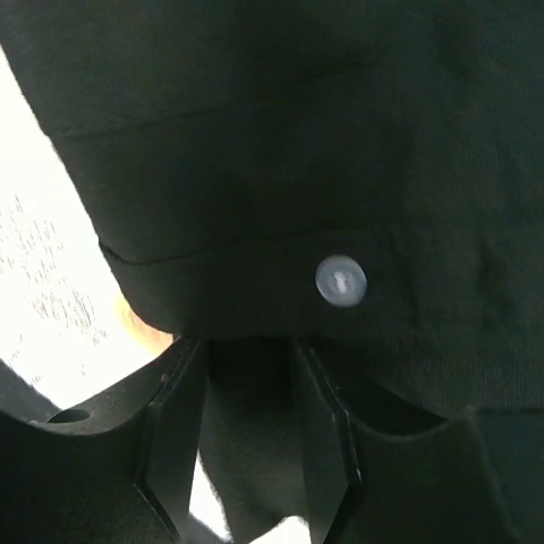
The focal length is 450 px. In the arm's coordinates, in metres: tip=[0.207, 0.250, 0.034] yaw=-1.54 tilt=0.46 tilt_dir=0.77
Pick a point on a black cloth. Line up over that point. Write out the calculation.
Black cloth: at (241, 142)
Where the gripper would land: (253, 326)
Gap right in the picture ~ -0.006 m
Gap up in the picture ~ 0.059 m
Picture right, in the arm's axes = (cos(yaw), sin(yaw)) = (cos(-1.54), sin(-1.54)) = (0.031, -1.000)
Picture up, in the arm's axes = (-sin(yaw), cos(yaw)) = (1.000, 0.031)
Move = gap right * picture right + gap up * picture up = -0.006 * (0.031, -1.000) + 0.059 * (1.000, 0.031) = (0.059, 0.008) m
Target = tip + move = (0.207, 0.250) + (0.059, 0.008) = (0.266, 0.258) m
Distance to move = sqrt(0.059**2 + 0.008**2) = 0.060 m
Already lined up (within 0.02 m)? 0.060 >= 0.02, so no
